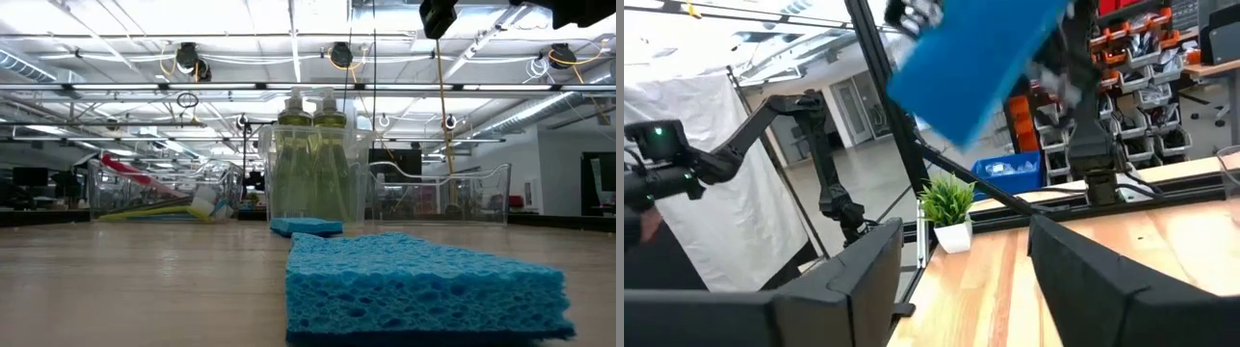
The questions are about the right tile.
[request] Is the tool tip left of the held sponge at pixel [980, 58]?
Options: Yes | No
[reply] Yes
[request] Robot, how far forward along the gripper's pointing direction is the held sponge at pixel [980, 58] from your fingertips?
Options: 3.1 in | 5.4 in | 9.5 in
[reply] 3.1 in
